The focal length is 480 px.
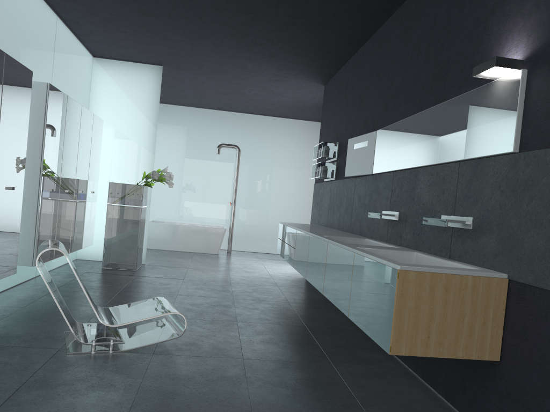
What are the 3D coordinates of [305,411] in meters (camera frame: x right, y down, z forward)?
(0.21, 1.33, 3.25)

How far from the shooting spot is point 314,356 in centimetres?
446

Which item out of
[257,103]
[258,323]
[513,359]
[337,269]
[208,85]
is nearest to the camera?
[513,359]

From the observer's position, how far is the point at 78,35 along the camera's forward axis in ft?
25.1

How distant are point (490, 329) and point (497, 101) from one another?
154 centimetres

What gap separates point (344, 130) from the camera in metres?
7.48

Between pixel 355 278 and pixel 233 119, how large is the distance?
9856mm

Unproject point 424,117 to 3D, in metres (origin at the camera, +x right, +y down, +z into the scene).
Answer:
(1.40, -0.93, 4.46)

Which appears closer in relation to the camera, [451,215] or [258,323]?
[451,215]

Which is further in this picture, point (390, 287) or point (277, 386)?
point (277, 386)

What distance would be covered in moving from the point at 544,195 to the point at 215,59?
6.61 m

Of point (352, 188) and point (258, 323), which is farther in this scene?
point (352, 188)

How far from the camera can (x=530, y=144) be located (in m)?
2.94

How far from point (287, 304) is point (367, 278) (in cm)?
333

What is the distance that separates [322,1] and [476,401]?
4.48 metres

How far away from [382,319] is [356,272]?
679mm

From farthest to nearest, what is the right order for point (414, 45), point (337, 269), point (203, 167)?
point (203, 167) → point (414, 45) → point (337, 269)

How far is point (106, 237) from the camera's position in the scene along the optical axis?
322 inches

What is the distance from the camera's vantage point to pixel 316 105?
11238 mm

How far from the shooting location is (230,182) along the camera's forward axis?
13.0 meters

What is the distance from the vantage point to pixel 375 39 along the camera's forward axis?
6.30 meters

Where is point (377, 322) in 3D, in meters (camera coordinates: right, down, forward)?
(0.69, 0.71, 3.19)

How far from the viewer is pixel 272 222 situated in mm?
13187
